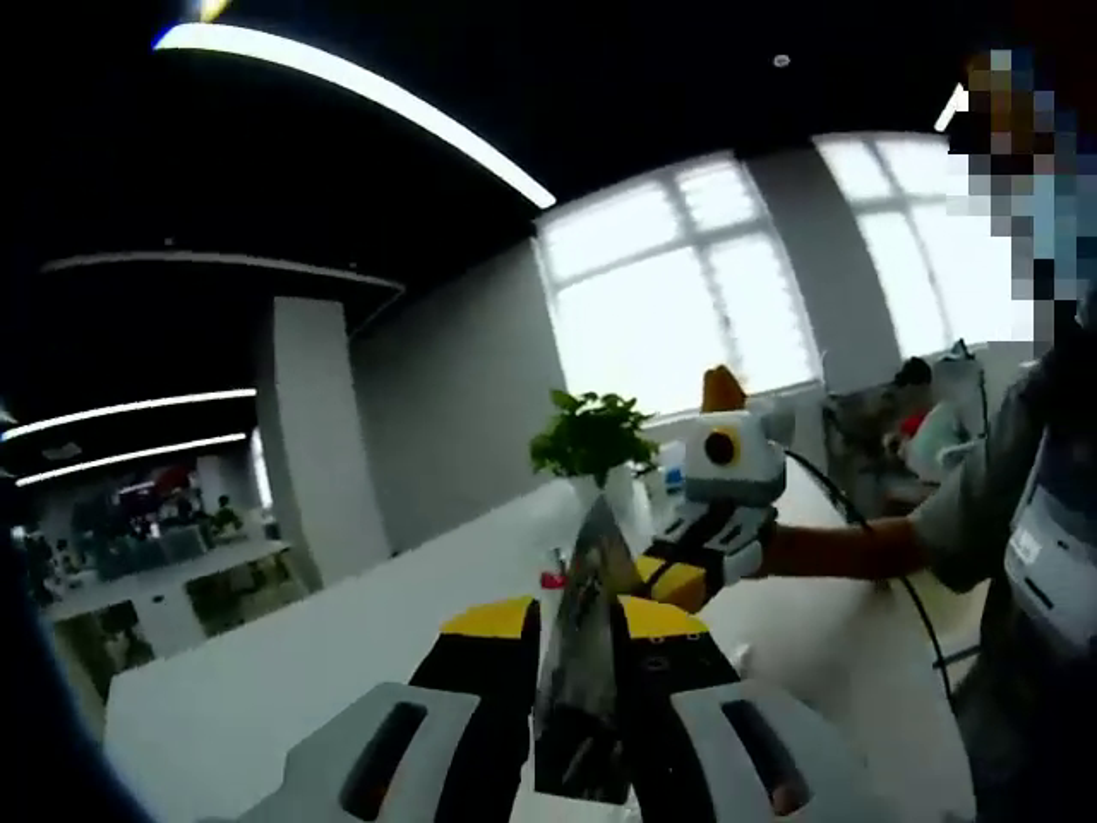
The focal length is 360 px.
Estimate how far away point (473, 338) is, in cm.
292.8
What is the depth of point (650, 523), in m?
0.839
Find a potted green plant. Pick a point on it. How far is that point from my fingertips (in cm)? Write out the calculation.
Where the fingertips would meet: pixel (558, 575), depth ~ 12.4 cm
Potted green plant: pixel (592, 438), depth ~ 98.5 cm
Ahead = object depth - fingertip depth = 98.5 - 12.4 = 86.1 cm
Right of the fingertips ~ 7.4 cm
Down from the fingertips ~ -4.3 cm
Distance = sqrt(ahead**2 + right**2 + down**2) = sqrt(86.1**2 + 7.4**2 + (-4.3)**2) = 86.5 cm
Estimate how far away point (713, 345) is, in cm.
220.8
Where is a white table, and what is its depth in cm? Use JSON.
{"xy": [345, 652], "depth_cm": 44.4}
